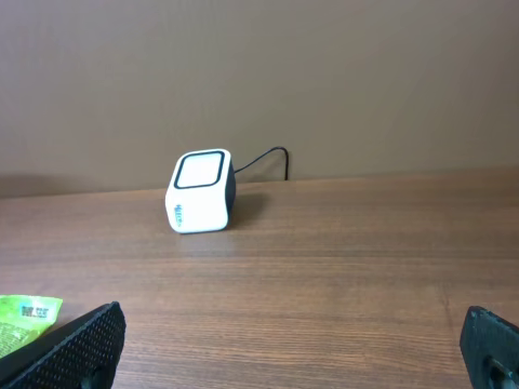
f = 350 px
Along the image's vertical axis, the white barcode scanner is displaced from the green snack bag near (9, 319) in this direction: up.
Direction to move the gripper sideways, toward the green snack bag near (9, 319): left.
The gripper backs away from the white barcode scanner by moving to the right.
